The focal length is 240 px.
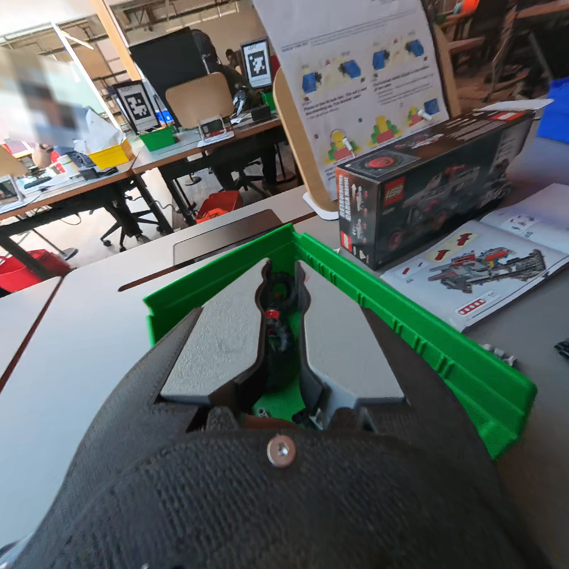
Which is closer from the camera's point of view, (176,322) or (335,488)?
(335,488)

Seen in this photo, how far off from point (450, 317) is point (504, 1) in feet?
18.456

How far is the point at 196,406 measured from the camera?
62 mm

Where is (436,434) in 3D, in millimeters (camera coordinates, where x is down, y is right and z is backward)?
(35, 36, -56)

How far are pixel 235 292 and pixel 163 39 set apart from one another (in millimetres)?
1536

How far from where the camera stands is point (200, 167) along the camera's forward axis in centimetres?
158.0

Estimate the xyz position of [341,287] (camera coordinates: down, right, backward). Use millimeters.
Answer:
(3, 66, -275)

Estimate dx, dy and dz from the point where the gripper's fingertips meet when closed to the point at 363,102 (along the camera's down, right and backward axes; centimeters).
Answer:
(-28.7, 13.2, -24.5)

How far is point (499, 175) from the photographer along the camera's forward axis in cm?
36.5

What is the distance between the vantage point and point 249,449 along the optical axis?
50 mm

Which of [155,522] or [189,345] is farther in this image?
[189,345]

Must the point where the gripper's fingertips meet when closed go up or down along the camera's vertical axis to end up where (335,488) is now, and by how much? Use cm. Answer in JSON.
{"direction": "down", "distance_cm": 5.3}

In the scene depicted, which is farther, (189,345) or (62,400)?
(62,400)

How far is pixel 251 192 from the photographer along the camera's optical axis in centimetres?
257.2

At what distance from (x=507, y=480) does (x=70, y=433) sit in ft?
1.469

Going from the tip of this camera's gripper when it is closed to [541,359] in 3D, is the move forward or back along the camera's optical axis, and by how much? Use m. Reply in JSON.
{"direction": "forward", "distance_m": 0.087}

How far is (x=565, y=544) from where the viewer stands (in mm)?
160

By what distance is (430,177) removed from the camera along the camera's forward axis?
306 mm

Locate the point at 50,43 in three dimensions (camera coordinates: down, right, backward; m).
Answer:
(-4.531, -4.403, -4.487)

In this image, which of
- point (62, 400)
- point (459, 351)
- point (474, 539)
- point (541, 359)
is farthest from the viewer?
point (62, 400)

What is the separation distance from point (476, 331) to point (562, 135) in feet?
1.944

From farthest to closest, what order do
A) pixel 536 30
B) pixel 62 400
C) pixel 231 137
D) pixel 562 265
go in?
pixel 231 137 → pixel 536 30 → pixel 62 400 → pixel 562 265

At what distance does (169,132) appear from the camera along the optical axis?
158.8 cm

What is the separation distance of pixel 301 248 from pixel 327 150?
7.45 inches

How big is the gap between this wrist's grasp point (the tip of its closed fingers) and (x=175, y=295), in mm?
201

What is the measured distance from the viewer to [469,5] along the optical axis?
3.534 meters

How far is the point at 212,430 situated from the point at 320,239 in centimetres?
43.5
